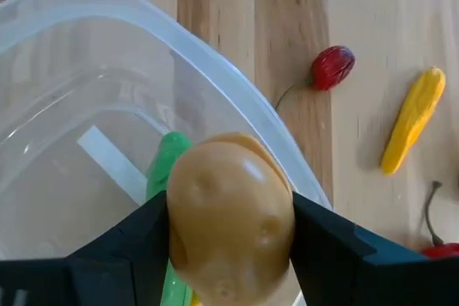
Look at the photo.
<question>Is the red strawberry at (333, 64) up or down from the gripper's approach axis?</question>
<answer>Up.</answer>
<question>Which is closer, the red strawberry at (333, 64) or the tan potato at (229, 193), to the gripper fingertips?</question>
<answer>The tan potato.</answer>
